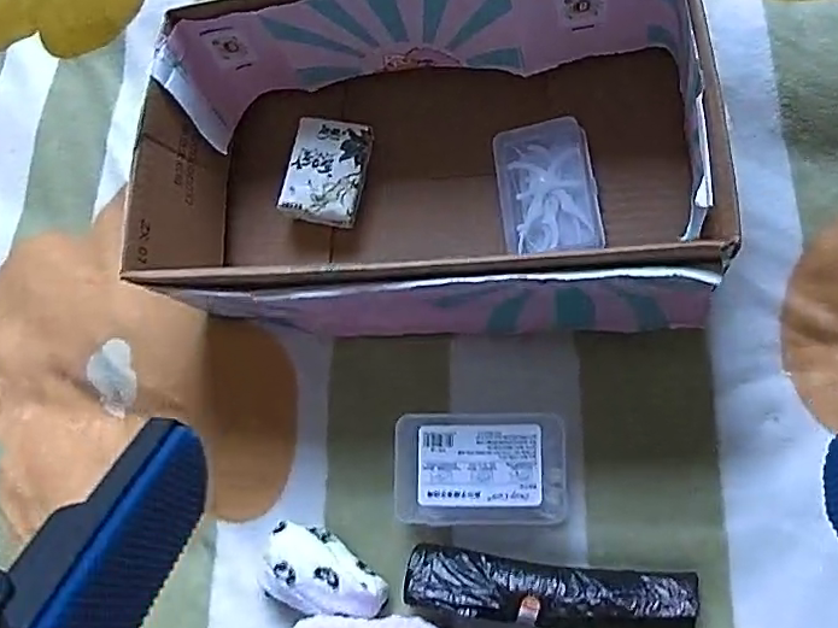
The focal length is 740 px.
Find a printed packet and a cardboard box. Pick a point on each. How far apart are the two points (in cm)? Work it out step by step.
Printed packet: at (328, 174), depth ≈ 44.1 cm
Cardboard box: at (177, 192), depth ≈ 41.3 cm
Offset across the image ≈ 9.0 cm
Depth offset = 44.1 - 41.3 = 2.8 cm
Distance = sqrt(offset across the image^2 + depth offset^2) = sqrt(9.0^2 + 2.8^2) = 9.4 cm
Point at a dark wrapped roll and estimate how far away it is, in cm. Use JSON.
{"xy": [554, 592], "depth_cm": 32.8}
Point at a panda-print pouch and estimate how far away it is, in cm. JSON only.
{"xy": [324, 577], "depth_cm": 33.2}
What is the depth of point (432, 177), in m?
0.454
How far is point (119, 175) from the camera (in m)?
0.490
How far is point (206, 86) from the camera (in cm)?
44.4
